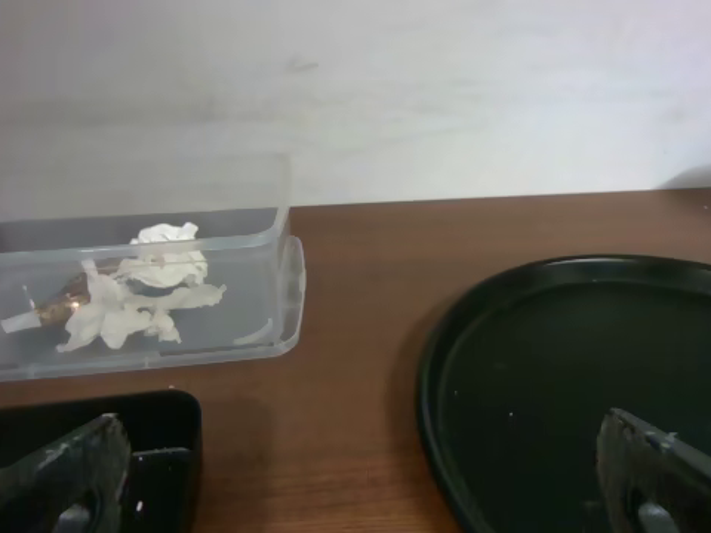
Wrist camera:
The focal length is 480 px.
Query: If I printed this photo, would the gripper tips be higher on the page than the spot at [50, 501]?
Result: Yes
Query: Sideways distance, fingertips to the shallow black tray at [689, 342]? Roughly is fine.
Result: Right: 255 mm
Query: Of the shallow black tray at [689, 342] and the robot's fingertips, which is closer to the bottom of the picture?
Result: The robot's fingertips
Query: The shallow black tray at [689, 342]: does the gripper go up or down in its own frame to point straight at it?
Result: Down
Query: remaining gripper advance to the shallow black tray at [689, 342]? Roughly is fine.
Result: 245 mm
